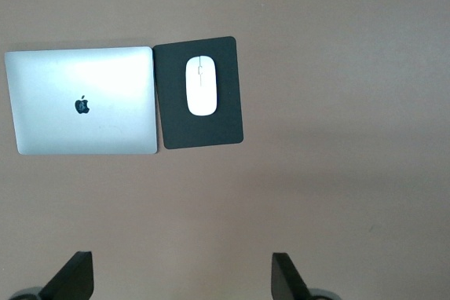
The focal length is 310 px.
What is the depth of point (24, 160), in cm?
65.7
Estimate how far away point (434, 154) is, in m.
0.60
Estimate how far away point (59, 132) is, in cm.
63.3
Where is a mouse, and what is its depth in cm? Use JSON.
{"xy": [201, 69], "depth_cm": 58.6}
